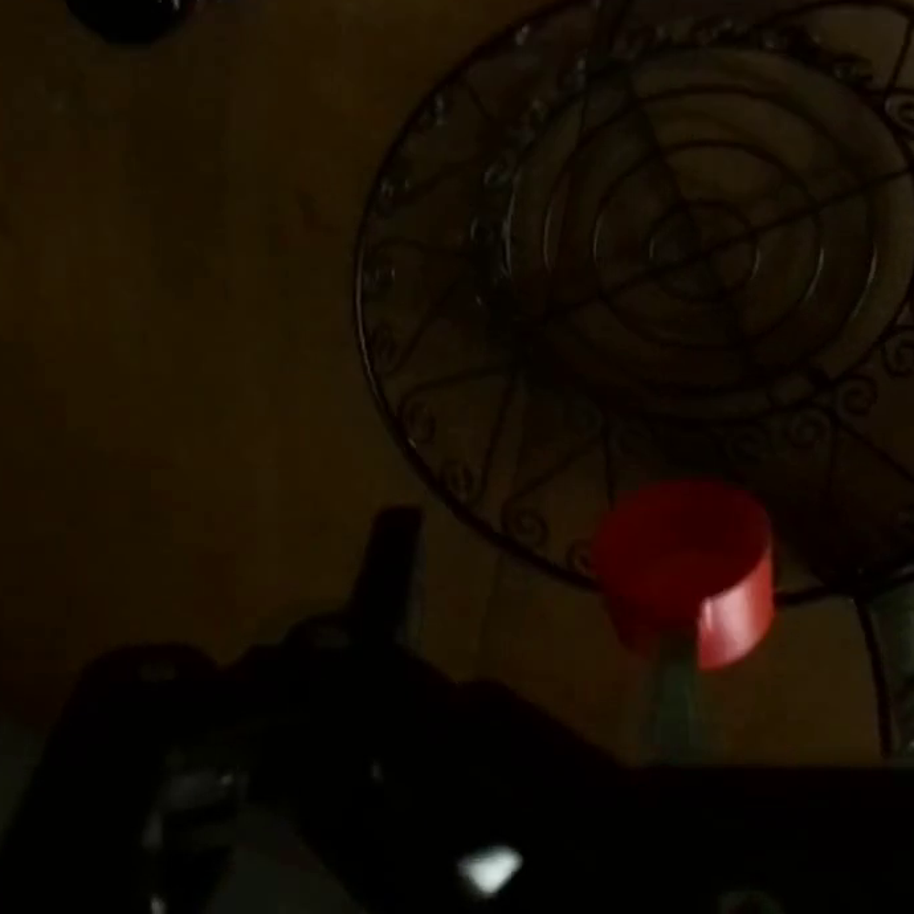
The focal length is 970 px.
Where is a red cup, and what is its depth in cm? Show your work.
Pixel: (681, 547)
Endpoints: (598, 577), (773, 573)
Size in pixels = √((773 − 598)² + (577 − 573)²) = 175 px
Actual size ≈ 5.0 cm
Depth = focal length × actual size / size in pixels = 970 × 5.0 / 175 = 27.7 cm
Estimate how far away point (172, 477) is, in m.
0.688
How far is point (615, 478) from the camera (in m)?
0.595
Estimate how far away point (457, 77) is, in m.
0.470
